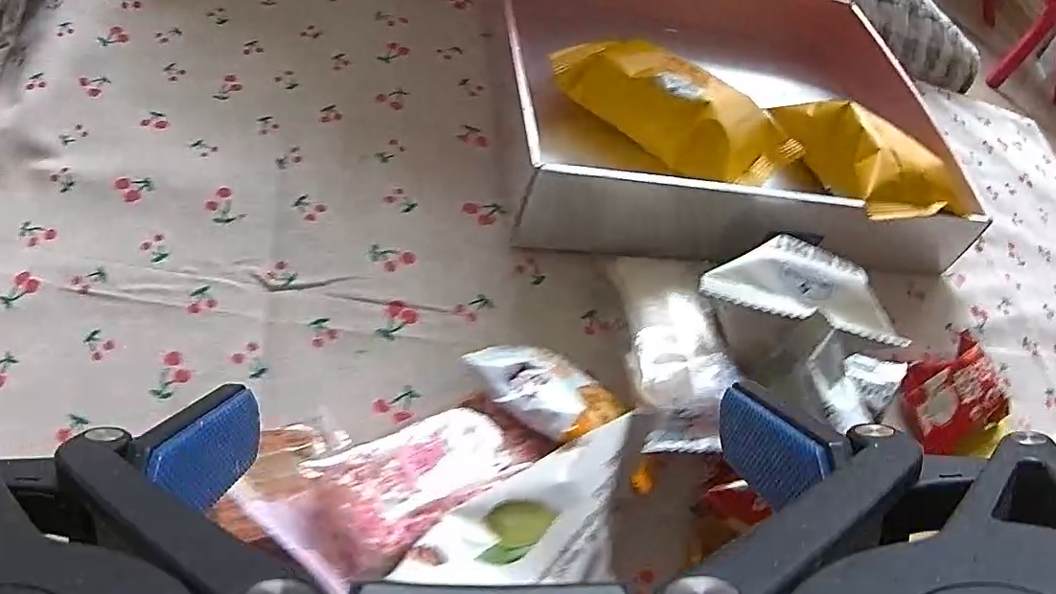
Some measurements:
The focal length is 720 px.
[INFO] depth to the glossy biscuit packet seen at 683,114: 12.3 inches.
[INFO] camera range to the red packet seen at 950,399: 9.9 inches.
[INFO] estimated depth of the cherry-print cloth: 11.4 inches.
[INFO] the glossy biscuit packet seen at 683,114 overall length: 4.5 inches.
